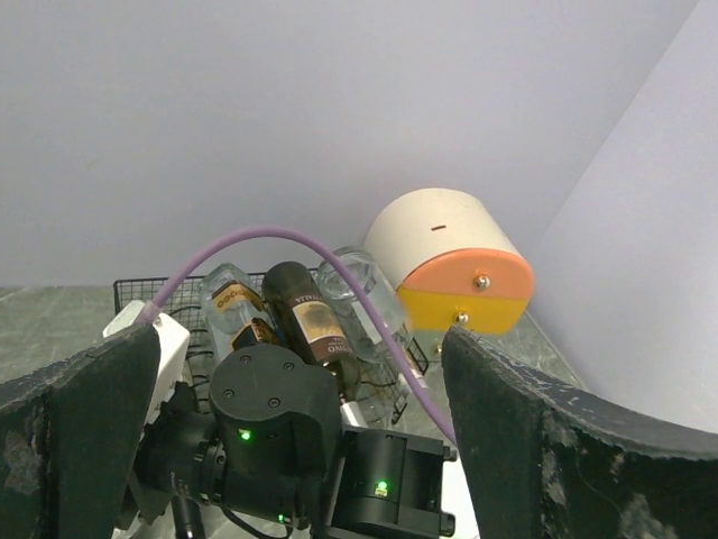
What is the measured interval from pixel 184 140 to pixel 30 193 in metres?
0.22

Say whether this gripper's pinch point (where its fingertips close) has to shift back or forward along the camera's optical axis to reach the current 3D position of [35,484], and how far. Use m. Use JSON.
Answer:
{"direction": "back", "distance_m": 0.072}

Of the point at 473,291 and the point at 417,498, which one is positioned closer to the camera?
the point at 417,498

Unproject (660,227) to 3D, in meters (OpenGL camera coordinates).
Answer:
(0.504, 0.070, -0.852)

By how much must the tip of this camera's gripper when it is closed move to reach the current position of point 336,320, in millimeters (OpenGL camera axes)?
(-12, -47, -469)

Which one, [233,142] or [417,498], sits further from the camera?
[233,142]

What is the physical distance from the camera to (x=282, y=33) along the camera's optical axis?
2.024ft

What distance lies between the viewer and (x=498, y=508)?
107 mm

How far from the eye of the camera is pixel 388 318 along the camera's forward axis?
2.100ft

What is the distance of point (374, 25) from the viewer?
25.65 inches

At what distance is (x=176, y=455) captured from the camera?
0.31 m

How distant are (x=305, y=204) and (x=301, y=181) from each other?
0.05m

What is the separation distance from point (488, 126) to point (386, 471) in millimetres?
668

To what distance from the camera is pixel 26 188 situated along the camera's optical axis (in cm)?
62.5

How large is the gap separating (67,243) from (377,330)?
48.3cm

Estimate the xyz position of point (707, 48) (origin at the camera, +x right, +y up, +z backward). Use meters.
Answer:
(0.536, 0.340, -0.790)

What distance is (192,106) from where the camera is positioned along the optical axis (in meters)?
0.64

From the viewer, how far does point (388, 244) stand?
761 millimetres

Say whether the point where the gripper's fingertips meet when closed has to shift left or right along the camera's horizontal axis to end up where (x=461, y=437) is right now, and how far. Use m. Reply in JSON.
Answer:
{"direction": "right", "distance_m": 0.046}

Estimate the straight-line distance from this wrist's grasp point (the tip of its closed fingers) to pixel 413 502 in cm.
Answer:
19.4

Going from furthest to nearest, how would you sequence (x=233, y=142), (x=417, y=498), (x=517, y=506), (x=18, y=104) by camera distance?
(x=233, y=142)
(x=18, y=104)
(x=417, y=498)
(x=517, y=506)

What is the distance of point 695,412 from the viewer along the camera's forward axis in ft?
2.64

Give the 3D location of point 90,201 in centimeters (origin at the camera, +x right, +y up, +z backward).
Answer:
(-39.0, 9.8, -67.0)

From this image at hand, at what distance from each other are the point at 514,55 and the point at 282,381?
683mm

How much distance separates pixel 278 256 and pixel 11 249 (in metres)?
0.41

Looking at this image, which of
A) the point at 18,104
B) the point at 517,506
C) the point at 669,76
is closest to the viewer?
the point at 517,506

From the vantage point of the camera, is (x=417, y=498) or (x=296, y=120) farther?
(x=296, y=120)
